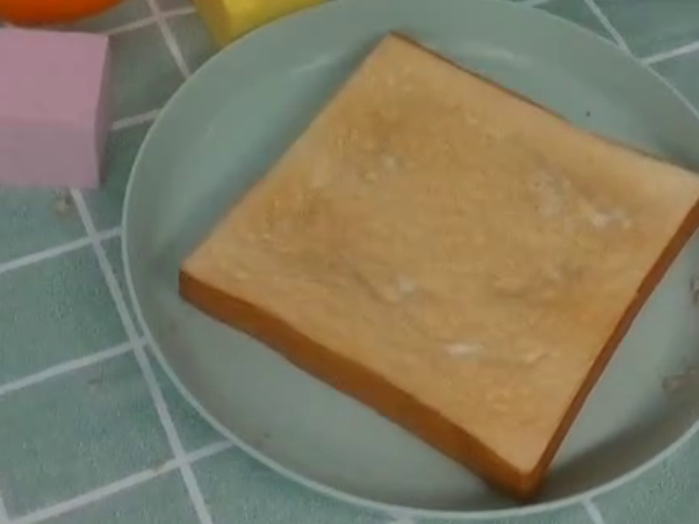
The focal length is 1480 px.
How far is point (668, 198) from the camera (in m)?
0.428
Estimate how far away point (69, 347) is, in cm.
42.6
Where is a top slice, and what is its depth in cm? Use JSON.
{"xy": [441, 254], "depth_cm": 40.7}
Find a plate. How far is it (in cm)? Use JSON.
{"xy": [244, 107], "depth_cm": 47.8}
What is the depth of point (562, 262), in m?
0.411
